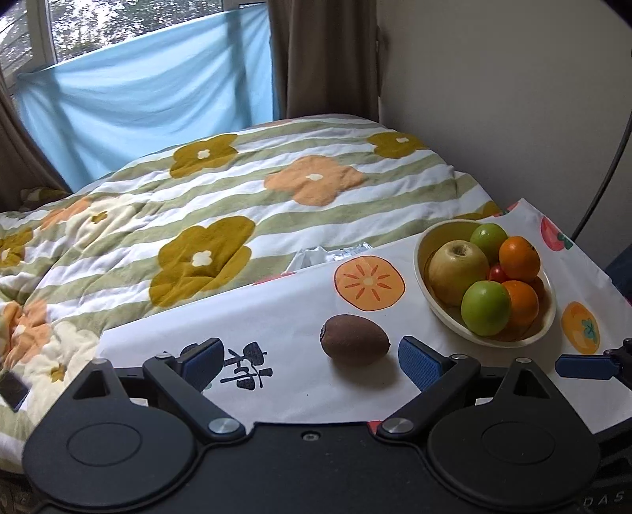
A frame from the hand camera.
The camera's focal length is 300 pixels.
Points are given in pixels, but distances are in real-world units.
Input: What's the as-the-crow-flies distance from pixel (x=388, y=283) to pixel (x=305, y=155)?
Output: 0.735 m
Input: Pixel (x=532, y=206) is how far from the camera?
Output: 0.406 m
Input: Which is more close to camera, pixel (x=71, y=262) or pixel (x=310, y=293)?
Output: pixel (x=310, y=293)
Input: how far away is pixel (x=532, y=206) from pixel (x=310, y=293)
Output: 0.425 m
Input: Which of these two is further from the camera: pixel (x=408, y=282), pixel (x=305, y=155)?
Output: pixel (x=305, y=155)
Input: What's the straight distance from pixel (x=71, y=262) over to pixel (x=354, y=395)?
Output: 0.874 m
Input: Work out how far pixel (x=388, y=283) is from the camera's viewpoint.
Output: 0.343 m
